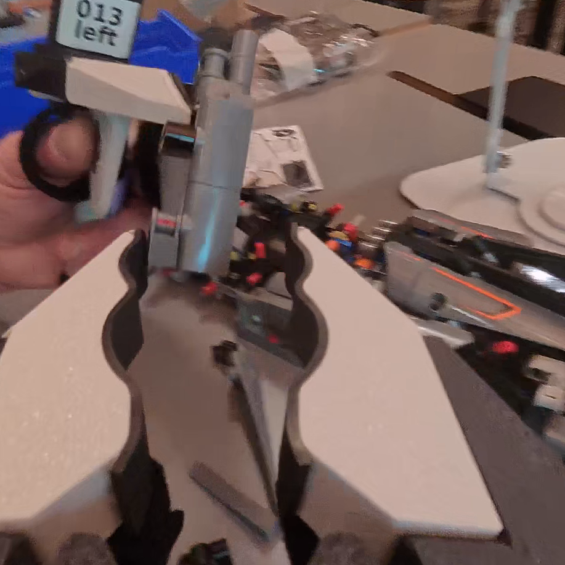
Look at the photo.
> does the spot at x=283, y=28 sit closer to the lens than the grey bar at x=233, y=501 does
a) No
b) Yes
a) No
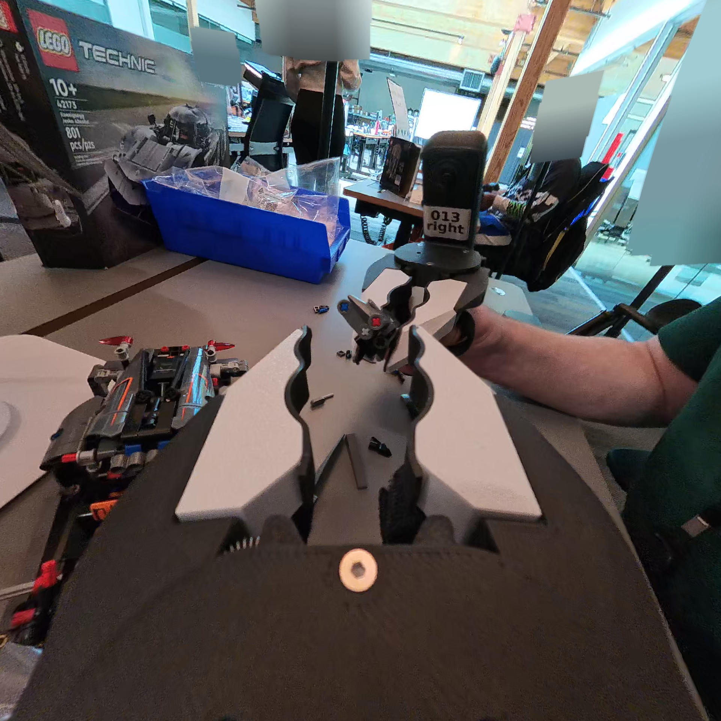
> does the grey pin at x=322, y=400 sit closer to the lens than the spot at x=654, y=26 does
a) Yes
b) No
a) Yes
